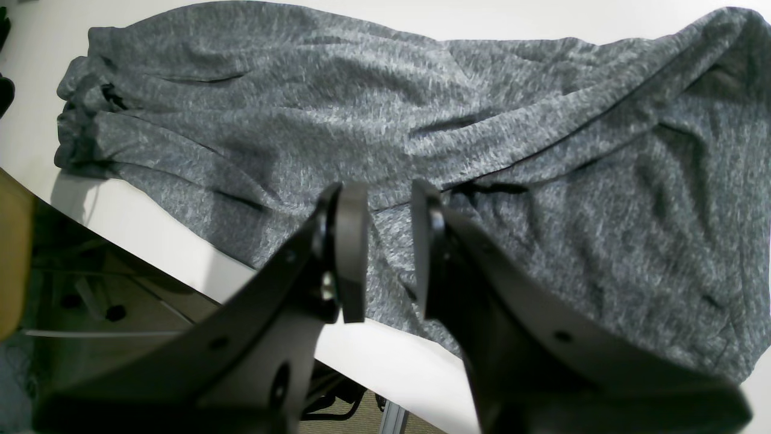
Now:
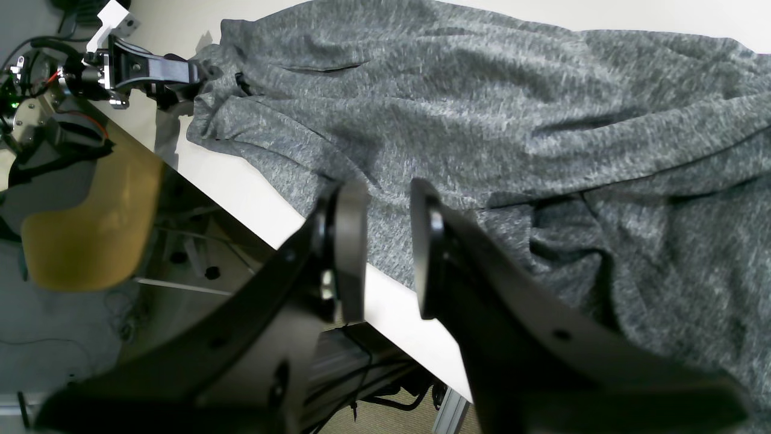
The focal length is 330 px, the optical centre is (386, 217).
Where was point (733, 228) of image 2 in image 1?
[580, 205]
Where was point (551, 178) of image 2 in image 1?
[433, 176]
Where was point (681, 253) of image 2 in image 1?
[541, 231]
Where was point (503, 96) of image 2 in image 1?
[382, 101]
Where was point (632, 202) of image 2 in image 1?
[502, 191]
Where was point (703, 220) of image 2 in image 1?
[555, 201]
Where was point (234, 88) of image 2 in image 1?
[102, 103]
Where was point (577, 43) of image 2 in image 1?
[441, 51]
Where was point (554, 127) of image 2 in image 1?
[428, 128]
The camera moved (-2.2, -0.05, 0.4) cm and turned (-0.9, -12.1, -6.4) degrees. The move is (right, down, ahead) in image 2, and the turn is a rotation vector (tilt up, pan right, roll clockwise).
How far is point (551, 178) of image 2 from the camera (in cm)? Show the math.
Match in image 1: (433, 176)
Lens distortion: small
With the camera's turn undone = (433, 176) rotated by (0.9, 12.1, 6.4) degrees = (512, 178)
Disparity in x = 512 − 551 = -39 px
Pixels from centre = 512 − 386 = 126 px
Depth = (focal length × move right − pixels from centre × move ahead) ÷ disparity = (330 × (-2.2) − 126 × 0.4) ÷ (-39) = (-726 − 50.4) ÷ (-39) = -776.4 ÷ (-39) = 19.9 cm
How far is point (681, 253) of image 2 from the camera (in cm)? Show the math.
Match in image 1: (541, 231)
Lens distortion: small
With the camera's turn undone = (541, 231) rotated by (0.9, 12.1, 6.4) degrees = (634, 251)
Disparity in x = 634 − 681 = -47 px
Pixels from centre = 634 − 386 = 248 px
Depth = (focal length × move right − pixels from centre × move ahead) ÷ disparity = (330 × (-2.2) − 248 × 0.4) ÷ (-47) = (-726 − 99.2) ÷ (-47) = -825.2 ÷ (-47) = 17.6 cm
